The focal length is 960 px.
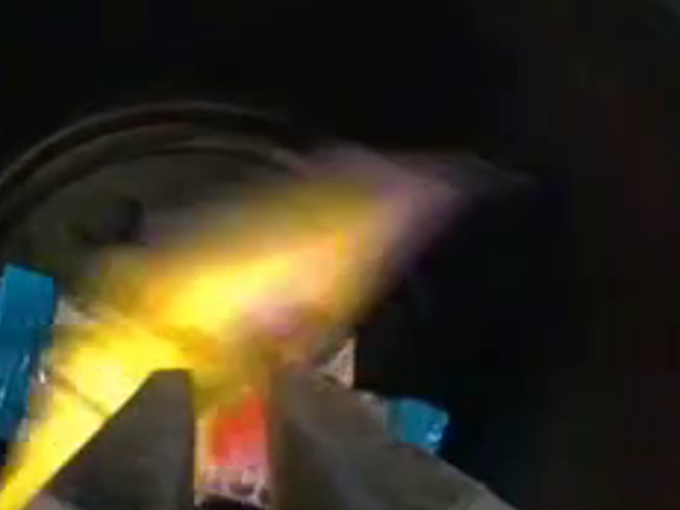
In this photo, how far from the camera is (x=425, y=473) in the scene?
0.265ft

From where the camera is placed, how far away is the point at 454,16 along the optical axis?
0.451ft

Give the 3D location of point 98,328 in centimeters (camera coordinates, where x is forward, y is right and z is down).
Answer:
(15.4, -4.0, 1.2)

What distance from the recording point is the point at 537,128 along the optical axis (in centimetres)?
14.7

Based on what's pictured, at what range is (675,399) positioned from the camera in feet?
0.464

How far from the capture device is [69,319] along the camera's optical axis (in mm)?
155

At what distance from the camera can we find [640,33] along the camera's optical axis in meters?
0.124

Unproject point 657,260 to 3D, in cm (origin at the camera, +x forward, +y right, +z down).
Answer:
(14.1, 4.2, 0.1)

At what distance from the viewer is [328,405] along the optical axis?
0.096m

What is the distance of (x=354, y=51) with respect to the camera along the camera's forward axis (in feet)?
0.492

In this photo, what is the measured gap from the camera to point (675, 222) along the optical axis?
0.449ft
